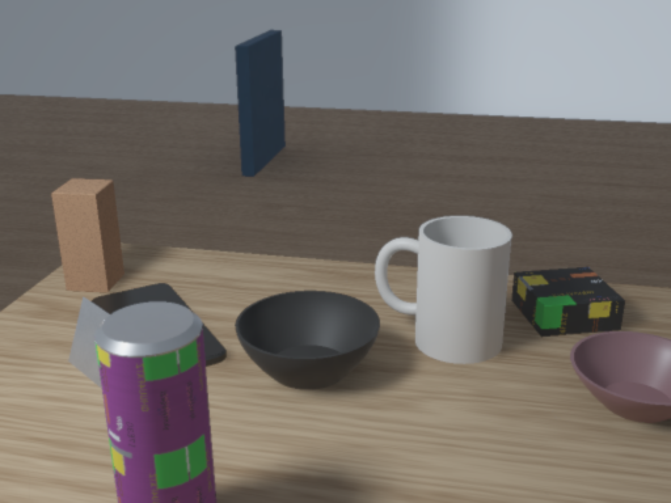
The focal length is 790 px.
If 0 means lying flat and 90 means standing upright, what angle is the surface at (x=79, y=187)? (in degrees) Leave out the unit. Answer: 1
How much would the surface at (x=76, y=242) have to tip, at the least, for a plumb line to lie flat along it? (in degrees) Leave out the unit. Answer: 0
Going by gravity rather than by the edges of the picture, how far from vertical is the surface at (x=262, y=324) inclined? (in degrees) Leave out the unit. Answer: 30
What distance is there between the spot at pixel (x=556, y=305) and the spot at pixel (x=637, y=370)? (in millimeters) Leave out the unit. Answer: 84
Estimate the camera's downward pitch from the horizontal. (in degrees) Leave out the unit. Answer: 23
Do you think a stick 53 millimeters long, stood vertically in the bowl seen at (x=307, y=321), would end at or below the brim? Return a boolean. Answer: false
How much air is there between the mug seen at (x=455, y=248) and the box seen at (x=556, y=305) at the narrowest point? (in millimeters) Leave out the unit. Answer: 34
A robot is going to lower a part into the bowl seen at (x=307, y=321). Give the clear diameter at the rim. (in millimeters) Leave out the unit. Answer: 104
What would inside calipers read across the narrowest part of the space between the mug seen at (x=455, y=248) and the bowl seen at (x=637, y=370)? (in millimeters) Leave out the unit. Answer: 61
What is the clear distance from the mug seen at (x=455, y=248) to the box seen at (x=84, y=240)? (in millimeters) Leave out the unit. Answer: 253
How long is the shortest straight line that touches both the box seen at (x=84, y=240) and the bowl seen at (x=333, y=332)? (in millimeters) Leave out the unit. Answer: 179
